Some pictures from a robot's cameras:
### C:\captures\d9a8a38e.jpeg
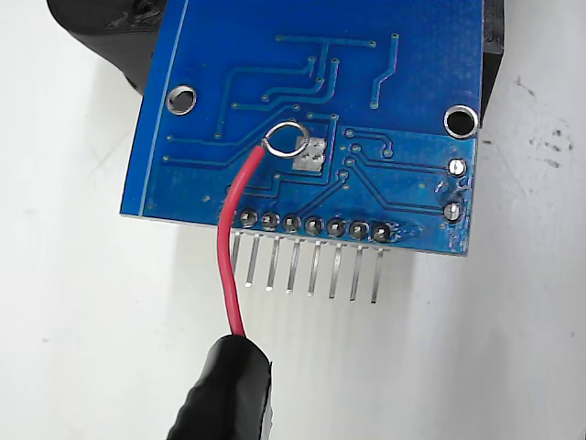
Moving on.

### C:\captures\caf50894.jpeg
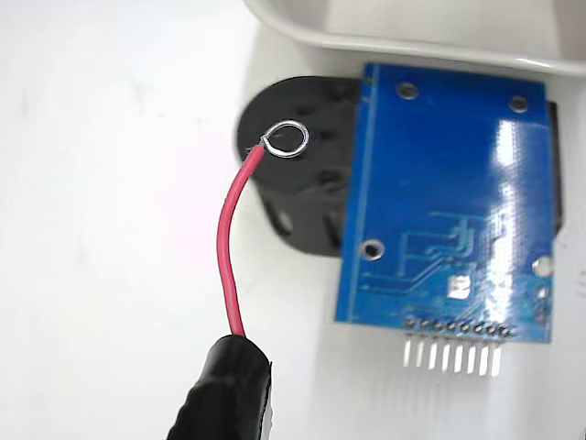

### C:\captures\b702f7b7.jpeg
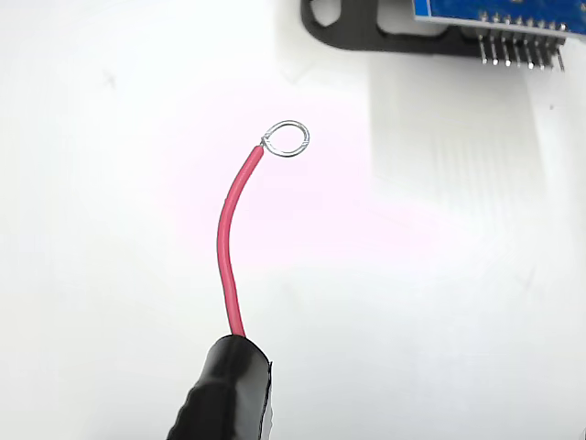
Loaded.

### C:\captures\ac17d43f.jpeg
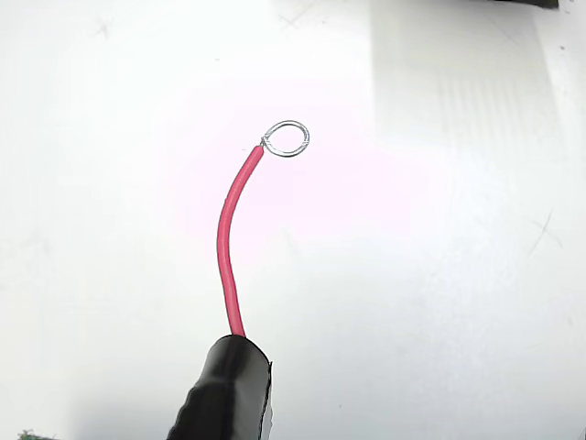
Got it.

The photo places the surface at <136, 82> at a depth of 30.2 centimetres.
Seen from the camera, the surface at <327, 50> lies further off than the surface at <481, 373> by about 7.6 centimetres.
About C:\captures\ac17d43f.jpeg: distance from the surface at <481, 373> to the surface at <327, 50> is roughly 17.0 centimetres
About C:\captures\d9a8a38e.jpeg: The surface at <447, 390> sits 21.2 centimetres from the camera.
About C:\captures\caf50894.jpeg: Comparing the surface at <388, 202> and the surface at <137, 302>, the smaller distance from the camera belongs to the surface at <388, 202>.
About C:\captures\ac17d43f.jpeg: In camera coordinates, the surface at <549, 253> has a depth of 24.4 centimetres.
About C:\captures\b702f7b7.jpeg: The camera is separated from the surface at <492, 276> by 27.3 centimetres.
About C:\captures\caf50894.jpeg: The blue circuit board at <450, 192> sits 24.9 centimetres from the camera.
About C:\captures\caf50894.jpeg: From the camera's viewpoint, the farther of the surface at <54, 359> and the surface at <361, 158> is the surface at <54, 359>.
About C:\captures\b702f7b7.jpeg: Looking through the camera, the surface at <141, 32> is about 36.1 centimetres away.
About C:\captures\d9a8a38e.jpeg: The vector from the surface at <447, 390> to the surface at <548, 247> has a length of 6.3 centimetres.
